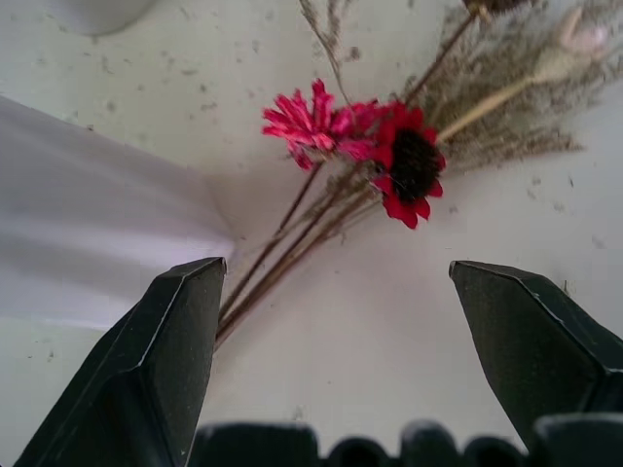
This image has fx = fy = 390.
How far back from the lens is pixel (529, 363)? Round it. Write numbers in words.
Three inches
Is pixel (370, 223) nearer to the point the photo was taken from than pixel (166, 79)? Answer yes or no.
Yes
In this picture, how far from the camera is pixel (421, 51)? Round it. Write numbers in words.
Eight inches
